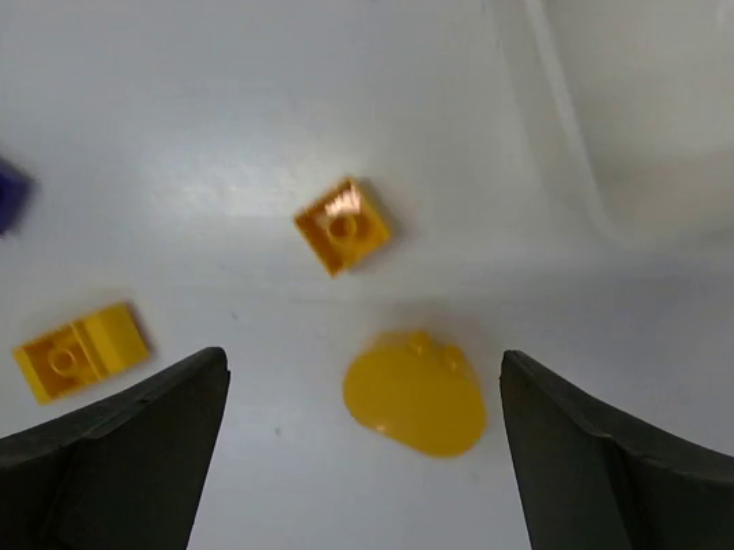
Check whether the distance from the camera to the point at <386, 4> is below 5.5 inches. True or false?
false
Tell me the distance from the viewpoint to the point at <425, 439>. In inches, please.
8.7 inches
In terms of distance to the camera, which is greater: the point at <694, 63> or the point at <104, 109>?
the point at <104, 109>
How far off is the point at <692, 247> from whoever took this picture (inches)?
9.0 inches
distance the point at <316, 343> and the point at <694, 63>
In inches, please.
8.0 inches
What depth does the camera see the point at <316, 343> at (inches)?
10.2 inches
What depth does the camera see the point at <388, 222> at (inches)?
9.7 inches
What's the spatial distance between the point at <692, 247> and the point at <388, 222> (inches)?
5.2 inches
